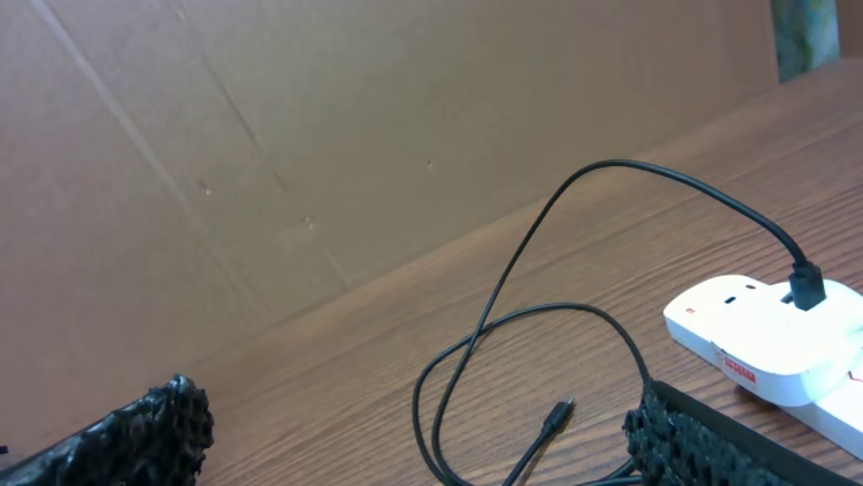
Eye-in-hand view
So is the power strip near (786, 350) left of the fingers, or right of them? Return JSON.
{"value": "right"}

